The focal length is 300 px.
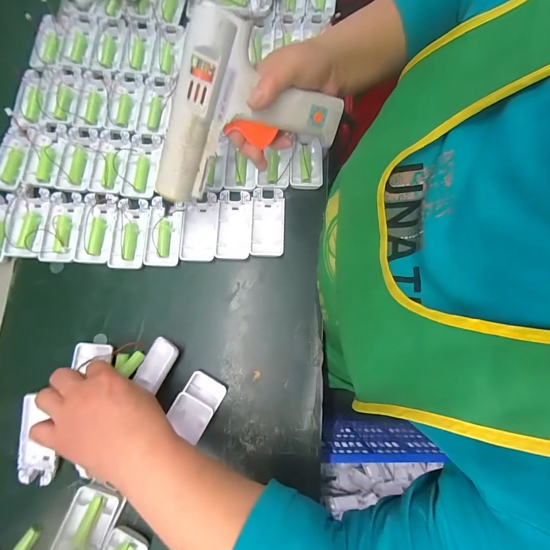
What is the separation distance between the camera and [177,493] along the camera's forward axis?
23.4 centimetres

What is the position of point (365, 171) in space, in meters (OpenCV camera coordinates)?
(0.095, -0.108, 0.310)

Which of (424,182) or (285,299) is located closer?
(424,182)

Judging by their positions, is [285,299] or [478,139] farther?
[285,299]

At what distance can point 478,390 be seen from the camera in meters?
0.17

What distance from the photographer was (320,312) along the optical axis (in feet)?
1.25

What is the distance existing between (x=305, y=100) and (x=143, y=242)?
264 millimetres

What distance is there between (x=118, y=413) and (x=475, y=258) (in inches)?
12.25

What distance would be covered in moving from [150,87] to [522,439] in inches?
22.07

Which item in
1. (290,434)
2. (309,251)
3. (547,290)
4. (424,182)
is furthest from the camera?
(309,251)

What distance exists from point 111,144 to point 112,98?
0.07 meters

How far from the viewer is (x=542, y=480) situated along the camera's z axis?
14.8 cm

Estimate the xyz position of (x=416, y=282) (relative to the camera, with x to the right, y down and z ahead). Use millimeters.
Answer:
(114, 6, 237)

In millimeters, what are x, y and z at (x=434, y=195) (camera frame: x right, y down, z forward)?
(121, -60, 224)

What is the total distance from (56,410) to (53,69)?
1.593ft

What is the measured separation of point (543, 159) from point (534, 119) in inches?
1.09

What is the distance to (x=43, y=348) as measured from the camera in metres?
0.37

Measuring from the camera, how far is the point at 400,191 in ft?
0.82

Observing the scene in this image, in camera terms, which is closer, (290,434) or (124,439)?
(124,439)

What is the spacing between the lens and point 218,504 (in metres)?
0.23

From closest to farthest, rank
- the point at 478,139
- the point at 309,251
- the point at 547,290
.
the point at 547,290 → the point at 478,139 → the point at 309,251

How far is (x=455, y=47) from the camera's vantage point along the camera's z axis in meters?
0.23

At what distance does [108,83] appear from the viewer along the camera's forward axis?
443 mm
